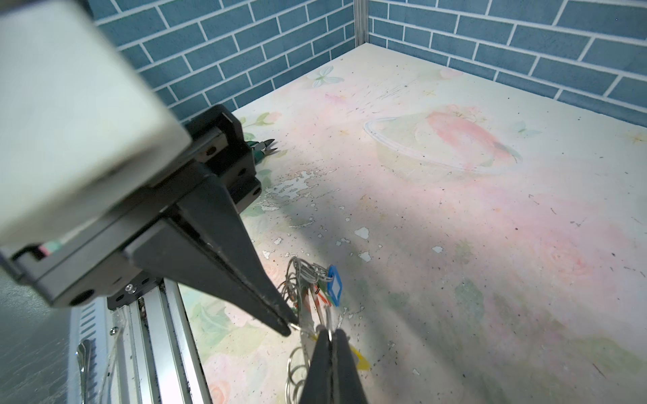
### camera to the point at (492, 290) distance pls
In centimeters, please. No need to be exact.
I'd estimate 26 centimeters.

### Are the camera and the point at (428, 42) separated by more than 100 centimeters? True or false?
false

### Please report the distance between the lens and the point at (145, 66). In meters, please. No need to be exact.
0.49 meters.

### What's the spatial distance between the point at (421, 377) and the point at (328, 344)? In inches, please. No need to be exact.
Around 8 inches.

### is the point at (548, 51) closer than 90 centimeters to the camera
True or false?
true

